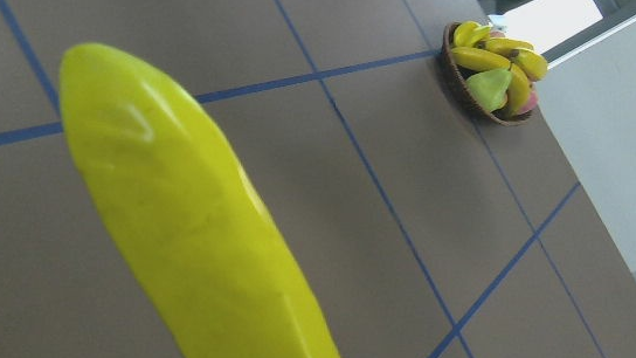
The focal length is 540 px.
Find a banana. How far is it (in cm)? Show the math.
Location: (186, 218)
Opposite edges: (152, 300), (281, 236)
Apparent span = √((281 - 152)² + (300 - 236)²) = 144 px
True span ≈ 4.0 cm
Distance from the camera = focal length · true span / apparent span = 540 · 4.0 / 144 = 15.0 cm
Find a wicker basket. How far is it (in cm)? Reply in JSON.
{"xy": [456, 75], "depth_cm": 100.0}
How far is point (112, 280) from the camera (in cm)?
45.3
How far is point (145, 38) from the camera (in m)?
0.578
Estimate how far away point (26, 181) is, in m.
0.436
